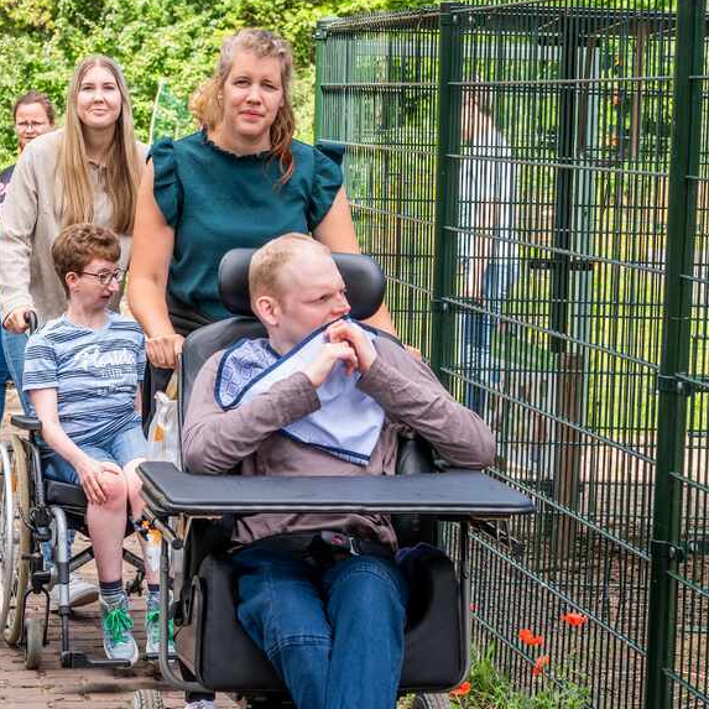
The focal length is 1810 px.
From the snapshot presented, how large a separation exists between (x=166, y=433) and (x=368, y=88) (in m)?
2.78

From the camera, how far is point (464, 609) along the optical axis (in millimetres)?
4294

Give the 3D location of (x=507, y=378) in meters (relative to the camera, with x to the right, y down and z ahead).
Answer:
(0.54, 0.08, 6.32)

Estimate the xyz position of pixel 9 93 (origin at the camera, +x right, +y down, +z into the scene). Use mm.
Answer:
(-6665, -5044, 35177)

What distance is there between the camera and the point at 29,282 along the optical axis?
23.7ft

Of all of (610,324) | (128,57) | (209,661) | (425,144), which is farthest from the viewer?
(128,57)

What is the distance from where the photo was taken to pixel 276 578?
4.22 m

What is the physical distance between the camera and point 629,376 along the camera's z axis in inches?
223

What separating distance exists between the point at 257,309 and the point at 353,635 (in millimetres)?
895

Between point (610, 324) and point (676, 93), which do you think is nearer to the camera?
point (676, 93)

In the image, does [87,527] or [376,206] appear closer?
[87,527]

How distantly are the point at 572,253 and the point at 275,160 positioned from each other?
992mm

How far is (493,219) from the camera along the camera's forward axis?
21.8ft

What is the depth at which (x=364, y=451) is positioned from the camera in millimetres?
4502

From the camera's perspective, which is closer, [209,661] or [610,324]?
[209,661]

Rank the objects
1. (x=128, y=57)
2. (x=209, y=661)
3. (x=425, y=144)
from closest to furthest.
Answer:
(x=209, y=661), (x=425, y=144), (x=128, y=57)

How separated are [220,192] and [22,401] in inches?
58.3

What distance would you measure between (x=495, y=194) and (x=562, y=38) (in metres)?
0.69

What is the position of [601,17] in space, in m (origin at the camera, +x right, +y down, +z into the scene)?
(0.84, -1.15, 6.14)

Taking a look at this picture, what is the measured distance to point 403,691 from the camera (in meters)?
4.26

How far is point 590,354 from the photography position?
19.2 ft

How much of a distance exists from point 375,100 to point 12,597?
278 centimetres

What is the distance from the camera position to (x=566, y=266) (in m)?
6.09
